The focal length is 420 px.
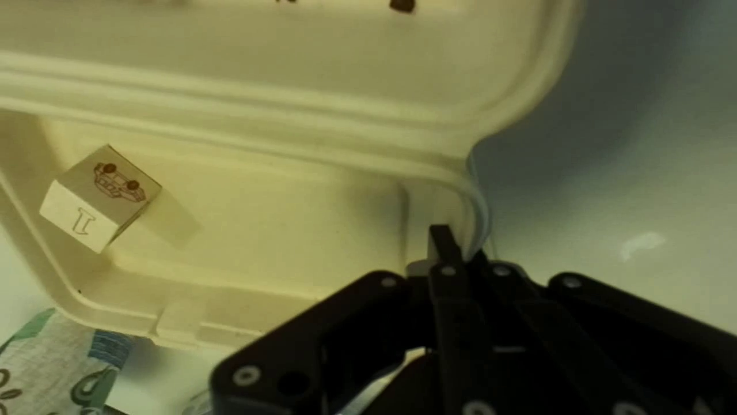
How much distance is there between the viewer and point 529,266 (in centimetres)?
23.0

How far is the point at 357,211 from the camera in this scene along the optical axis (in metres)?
0.202

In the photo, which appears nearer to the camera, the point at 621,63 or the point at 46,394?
the point at 621,63

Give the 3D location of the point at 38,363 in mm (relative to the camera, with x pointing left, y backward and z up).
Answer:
(185, -236, -86)

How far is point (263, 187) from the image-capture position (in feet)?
0.657

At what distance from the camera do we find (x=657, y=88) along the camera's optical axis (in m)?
0.170

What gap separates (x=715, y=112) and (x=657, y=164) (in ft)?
0.093

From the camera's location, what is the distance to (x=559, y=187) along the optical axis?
0.201 m

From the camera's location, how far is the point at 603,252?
220mm

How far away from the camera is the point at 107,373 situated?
259mm

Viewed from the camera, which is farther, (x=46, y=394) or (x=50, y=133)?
(x=46, y=394)

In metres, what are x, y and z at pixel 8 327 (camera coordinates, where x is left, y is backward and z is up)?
(0.267, -0.312, -0.087)

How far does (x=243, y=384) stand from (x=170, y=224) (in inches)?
6.32

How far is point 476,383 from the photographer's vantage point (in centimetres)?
7.4

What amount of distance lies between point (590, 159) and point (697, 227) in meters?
0.069

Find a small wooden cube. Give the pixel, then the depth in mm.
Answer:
(100,199), 186 mm

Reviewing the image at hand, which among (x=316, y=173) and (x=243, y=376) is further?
(x=316, y=173)

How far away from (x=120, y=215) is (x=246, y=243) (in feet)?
0.193
